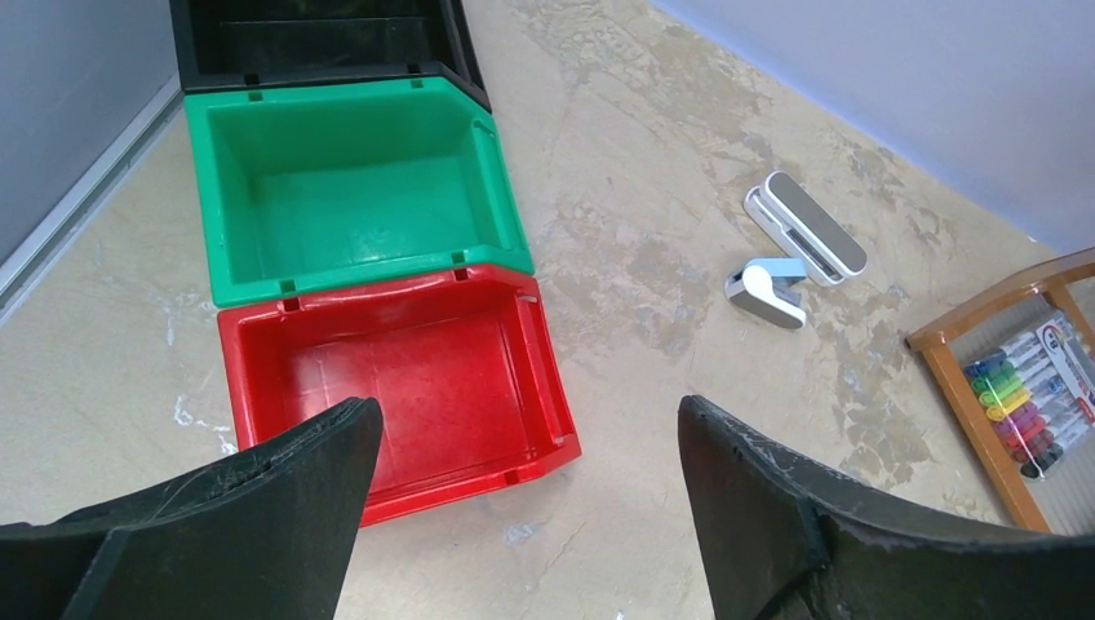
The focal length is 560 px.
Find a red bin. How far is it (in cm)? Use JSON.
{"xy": [400, 375], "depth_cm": 36.1}
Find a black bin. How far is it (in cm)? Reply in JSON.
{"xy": [323, 39], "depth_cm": 40.5}
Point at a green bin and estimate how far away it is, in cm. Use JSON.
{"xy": [349, 194], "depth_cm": 38.3}
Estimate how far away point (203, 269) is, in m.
0.348
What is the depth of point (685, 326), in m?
0.426
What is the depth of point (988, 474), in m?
0.466
